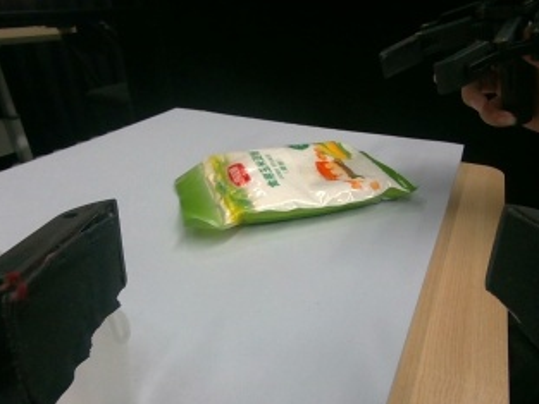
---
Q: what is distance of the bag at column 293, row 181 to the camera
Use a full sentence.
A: The bag at column 293, row 181 has a depth from the camera of 36.6 cm.
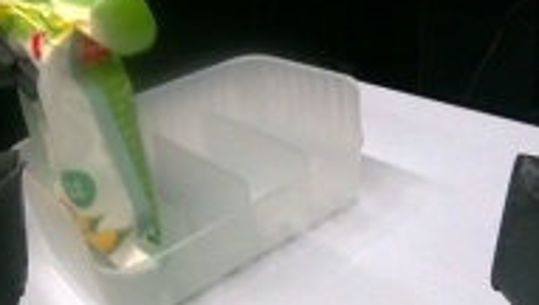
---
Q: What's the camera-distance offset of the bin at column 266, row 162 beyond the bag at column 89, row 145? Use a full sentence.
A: The depth of the bin at column 266, row 162 minus the depth of the bag at column 89, row 145 comes out to 12.2 cm.
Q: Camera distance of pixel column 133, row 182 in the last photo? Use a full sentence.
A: In camera coordinates, pixel column 133, row 182 in the last photo has a depth of 35.5 cm.
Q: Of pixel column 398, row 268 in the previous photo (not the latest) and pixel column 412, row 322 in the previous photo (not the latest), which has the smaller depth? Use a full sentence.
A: Of pixel column 398, row 268 in the previous photo (not the latest) and pixel column 412, row 322 in the previous photo (not the latest), the camera is closer to pixel column 412, row 322 in the previous photo (not the latest).
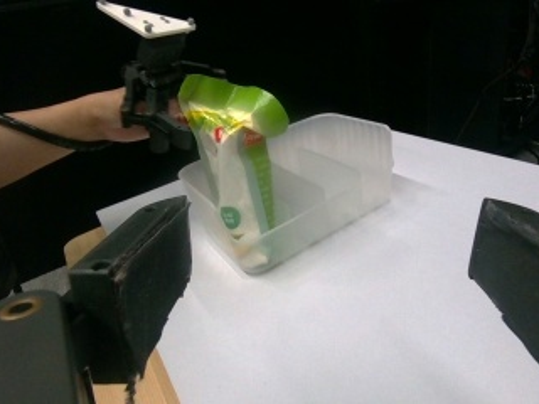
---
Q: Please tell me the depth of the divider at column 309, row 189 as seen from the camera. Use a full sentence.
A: By my estimate, the divider at column 309, row 189 is 41.2 cm from the camera.
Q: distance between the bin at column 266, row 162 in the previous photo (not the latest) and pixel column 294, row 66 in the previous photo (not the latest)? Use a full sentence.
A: The vector from the bin at column 266, row 162 in the previous photo (not the latest) to pixel column 294, row 66 in the previous photo (not the latest) has a length of 9.0 cm.
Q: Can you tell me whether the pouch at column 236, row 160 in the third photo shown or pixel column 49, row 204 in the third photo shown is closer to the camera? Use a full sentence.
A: For the pouch at column 236, row 160 in the third photo shown versus pixel column 49, row 204 in the third photo shown, closer to the camera is the pouch at column 236, row 160 in the third photo shown.
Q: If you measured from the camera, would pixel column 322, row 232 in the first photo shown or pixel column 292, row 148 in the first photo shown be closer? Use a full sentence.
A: Comparing how far pixel column 322, row 232 in the first photo shown and pixel column 292, row 148 in the first photo shown are from the camera, the nearer is pixel column 322, row 232 in the first photo shown.
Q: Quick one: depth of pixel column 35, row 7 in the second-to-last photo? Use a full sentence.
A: The z-distance from the camera to pixel column 35, row 7 in the second-to-last photo is 34.4 cm.
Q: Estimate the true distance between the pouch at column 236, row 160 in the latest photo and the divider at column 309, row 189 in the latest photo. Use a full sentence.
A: Between the pouch at column 236, row 160 in the latest photo and the divider at column 309, row 189 in the latest photo, the distance is 9.9 cm.
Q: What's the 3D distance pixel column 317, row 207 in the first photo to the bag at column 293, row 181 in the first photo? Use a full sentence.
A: The distance separating pixel column 317, row 207 in the first photo and the bag at column 293, row 181 in the first photo is roughly 3.9 cm.
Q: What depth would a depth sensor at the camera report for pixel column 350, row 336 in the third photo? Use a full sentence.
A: The estimated depth of pixel column 350, row 336 in the third photo from the camera is 29.8 cm.
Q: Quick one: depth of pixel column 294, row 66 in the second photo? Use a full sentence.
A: Looking through the camera, pixel column 294, row 66 in the second photo is about 50.4 cm away.
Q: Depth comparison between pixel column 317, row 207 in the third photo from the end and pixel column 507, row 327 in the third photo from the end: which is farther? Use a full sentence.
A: Between pixel column 317, row 207 in the third photo from the end and pixel column 507, row 327 in the third photo from the end, the greater distance from the camera belongs to pixel column 317, row 207 in the third photo from the end.
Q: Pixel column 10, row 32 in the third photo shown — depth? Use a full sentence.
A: Looking through the camera, pixel column 10, row 32 in the third photo shown is about 98.2 cm away.
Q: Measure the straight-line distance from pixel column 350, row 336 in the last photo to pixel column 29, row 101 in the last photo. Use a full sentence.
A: The distance from pixel column 350, row 336 in the last photo to pixel column 29, row 101 in the last photo is 112.0 cm.
